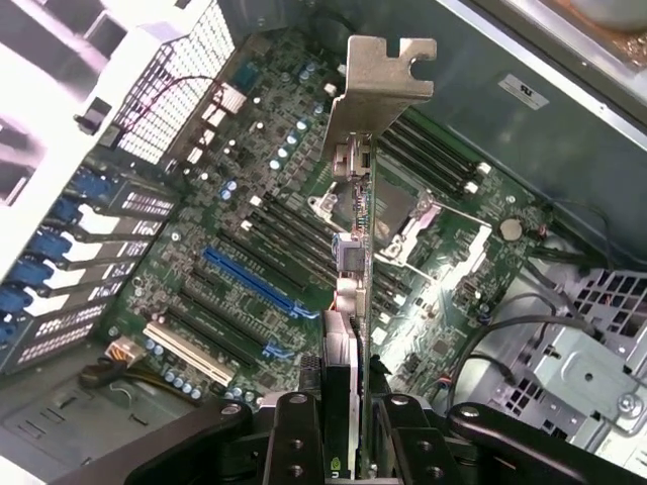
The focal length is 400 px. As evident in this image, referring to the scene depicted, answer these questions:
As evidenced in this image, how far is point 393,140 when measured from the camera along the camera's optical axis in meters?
0.348

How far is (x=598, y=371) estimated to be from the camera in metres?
0.276

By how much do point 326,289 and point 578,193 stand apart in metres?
0.217

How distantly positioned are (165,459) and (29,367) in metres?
0.259

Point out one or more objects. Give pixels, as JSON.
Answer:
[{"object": "thin circuit-card gpu", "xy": [356, 254]}]

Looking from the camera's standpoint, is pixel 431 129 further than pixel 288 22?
Yes

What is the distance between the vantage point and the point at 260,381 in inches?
13.79

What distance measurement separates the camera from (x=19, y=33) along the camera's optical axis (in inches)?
11.62

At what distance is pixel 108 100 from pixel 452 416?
0.680ft

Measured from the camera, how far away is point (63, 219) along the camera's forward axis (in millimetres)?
233

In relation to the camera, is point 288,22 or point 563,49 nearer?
point 563,49

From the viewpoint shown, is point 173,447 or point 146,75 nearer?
point 173,447

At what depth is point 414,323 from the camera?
0.352 meters

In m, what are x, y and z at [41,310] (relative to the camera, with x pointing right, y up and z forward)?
(-0.173, -0.039, 0.243)

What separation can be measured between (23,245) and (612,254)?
1.449ft

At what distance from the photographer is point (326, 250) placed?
34.8cm

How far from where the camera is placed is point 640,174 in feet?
0.769

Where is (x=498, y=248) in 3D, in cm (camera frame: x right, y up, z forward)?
(15.8, -0.1, 35.5)
